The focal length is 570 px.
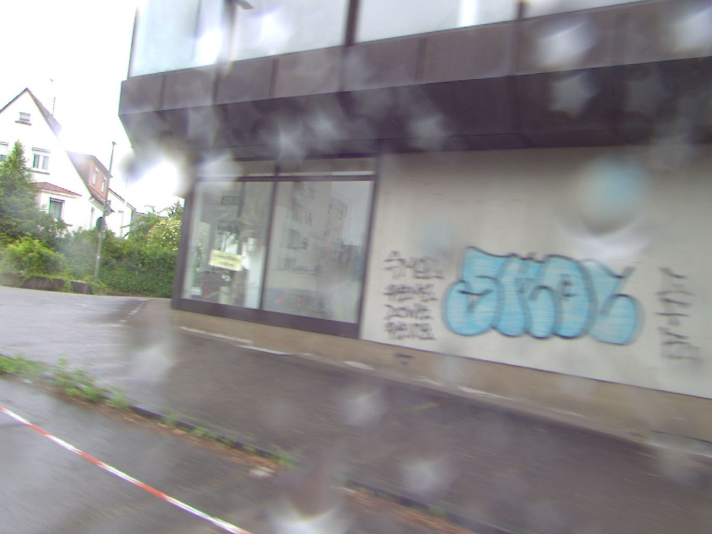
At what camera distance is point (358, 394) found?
23.5ft

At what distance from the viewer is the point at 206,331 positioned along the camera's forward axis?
1113 centimetres

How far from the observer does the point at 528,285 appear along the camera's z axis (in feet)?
25.7

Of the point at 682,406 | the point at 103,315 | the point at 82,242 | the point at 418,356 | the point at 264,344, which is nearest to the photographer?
the point at 682,406

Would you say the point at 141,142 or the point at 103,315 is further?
the point at 103,315

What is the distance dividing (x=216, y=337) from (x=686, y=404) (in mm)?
7876

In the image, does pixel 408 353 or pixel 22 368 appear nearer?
pixel 22 368

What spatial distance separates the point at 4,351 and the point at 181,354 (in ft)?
7.59

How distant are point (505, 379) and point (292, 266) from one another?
475 centimetres

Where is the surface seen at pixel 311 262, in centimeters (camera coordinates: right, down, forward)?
(-87, -8, 1141)

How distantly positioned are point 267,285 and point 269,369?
2541mm

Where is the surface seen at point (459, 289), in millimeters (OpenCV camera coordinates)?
(1525, 315, 8361)

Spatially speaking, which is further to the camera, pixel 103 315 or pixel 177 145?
pixel 103 315

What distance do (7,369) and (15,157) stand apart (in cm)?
3255

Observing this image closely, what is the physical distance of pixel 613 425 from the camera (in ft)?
22.9

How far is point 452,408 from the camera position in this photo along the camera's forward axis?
7052 mm

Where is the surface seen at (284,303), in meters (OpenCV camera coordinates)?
(-1.33, 0.66, 10.77)

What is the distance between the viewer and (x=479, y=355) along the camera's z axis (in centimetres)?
807

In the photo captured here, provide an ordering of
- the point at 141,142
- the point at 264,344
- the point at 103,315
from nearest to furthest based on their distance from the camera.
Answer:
1. the point at 264,344
2. the point at 141,142
3. the point at 103,315

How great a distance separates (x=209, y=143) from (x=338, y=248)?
9.64ft

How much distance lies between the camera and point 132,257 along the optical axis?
3516 centimetres

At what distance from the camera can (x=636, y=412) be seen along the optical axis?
689 cm

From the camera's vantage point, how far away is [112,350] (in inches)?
331
